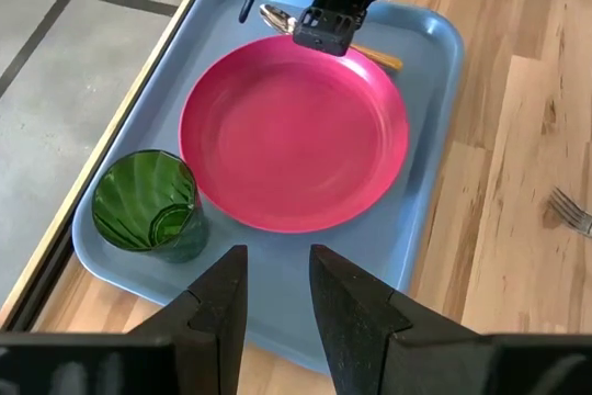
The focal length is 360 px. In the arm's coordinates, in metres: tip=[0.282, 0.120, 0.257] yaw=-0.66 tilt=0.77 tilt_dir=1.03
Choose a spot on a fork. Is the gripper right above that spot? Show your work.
Fork: pixel (578, 218)
Spot straight below the gripper: (294, 327)
Error right in the image ~ 0.299 m
Error up in the image ~ 0.101 m
Image right, in the arm's axes = (cos(yaw), sin(yaw)) = (cos(-0.66), sin(-0.66)) = (0.790, -0.613)
Image up, in the arm's axes = (-sin(yaw), cos(yaw)) = (0.613, 0.790)
Move = error right * image right + error up * image up = 0.299 * (0.790, -0.613) + 0.101 * (0.613, 0.790) = (0.298, -0.103) m
New position = tip + move = (0.282, 0.120) + (0.298, -0.103) = (0.580, 0.017) m
Distance to move = sqrt(0.298**2 + (-0.103)**2) = 0.315 m
Lined up (within 0.02 m)? 0.315 >= 0.02, so no
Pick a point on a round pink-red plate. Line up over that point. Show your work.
Round pink-red plate: pixel (295, 124)
Spot straight below the gripper: (294, 327)
Error right in the image ~ 0.014 m
Error up in the image ~ 0.227 m
Image right, in the arm's axes = (cos(yaw), sin(yaw)) = (cos(-0.66), sin(-0.66)) = (0.790, -0.613)
Image up, in the arm's axes = (-sin(yaw), cos(yaw)) = (0.613, 0.790)
Move = error right * image right + error up * image up = 0.014 * (0.790, -0.613) + 0.227 * (0.613, 0.790) = (0.150, 0.171) m
New position = tip + move = (0.282, 0.120) + (0.150, 0.171) = (0.432, 0.291) m
Distance to move = sqrt(0.150**2 + 0.171**2) = 0.227 m
Lined up before moving (within 0.02 m)? 0.227 >= 0.02, so no
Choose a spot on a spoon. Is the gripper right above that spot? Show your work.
Spoon: pixel (281, 21)
Spot straight below the gripper: (294, 327)
Error right in the image ~ 0.004 m
Error up in the image ~ 0.377 m
Image right, in the arm's axes = (cos(yaw), sin(yaw)) = (cos(-0.66), sin(-0.66)) = (0.790, -0.613)
Image up, in the arm's axes = (-sin(yaw), cos(yaw)) = (0.613, 0.790)
Move = error right * image right + error up * image up = 0.004 * (0.790, -0.613) + 0.377 * (0.613, 0.790) = (0.234, 0.295) m
New position = tip + move = (0.282, 0.120) + (0.234, 0.295) = (0.516, 0.415) m
Distance to move = sqrt(0.234**2 + 0.295**2) = 0.377 m
Lined up (within 0.02 m)? 0.377 >= 0.02, so no
